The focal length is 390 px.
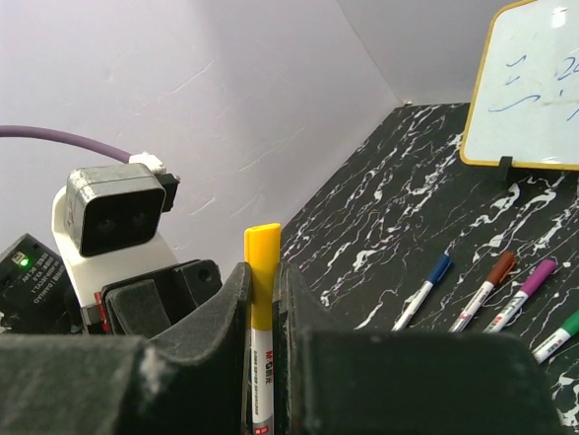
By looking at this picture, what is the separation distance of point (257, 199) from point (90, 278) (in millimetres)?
607

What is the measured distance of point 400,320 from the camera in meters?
0.439

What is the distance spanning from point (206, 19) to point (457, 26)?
1.388ft

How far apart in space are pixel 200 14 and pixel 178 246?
42.3 cm

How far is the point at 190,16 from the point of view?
0.680 metres

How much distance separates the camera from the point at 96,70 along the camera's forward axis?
64.0 cm

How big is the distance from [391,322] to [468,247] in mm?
129

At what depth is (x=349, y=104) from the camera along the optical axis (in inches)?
32.98

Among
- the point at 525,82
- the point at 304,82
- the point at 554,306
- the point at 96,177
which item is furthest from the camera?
the point at 304,82

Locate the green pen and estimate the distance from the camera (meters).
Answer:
(568, 329), 0.322 meters

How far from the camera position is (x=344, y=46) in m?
0.806

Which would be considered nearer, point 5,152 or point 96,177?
point 96,177

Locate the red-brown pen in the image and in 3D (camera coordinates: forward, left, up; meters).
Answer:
(484, 287), at (0.399, -0.203, -0.073)

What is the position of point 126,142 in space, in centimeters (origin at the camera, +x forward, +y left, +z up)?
(68.0, 28.6, 13.1)

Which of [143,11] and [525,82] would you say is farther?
[143,11]

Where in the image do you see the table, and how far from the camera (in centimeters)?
(386,203), 63.1 centimeters

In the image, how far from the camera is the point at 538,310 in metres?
0.359

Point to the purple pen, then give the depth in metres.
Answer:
(524,290), 0.370 metres

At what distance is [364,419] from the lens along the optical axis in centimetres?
3.0

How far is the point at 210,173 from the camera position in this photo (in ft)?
2.457

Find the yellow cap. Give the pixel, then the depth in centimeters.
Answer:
[261,253], 14.0 centimeters

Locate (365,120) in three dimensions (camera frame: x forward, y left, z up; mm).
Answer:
(863, -169, 213)

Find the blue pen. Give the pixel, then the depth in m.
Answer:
[423, 290], 0.447 m
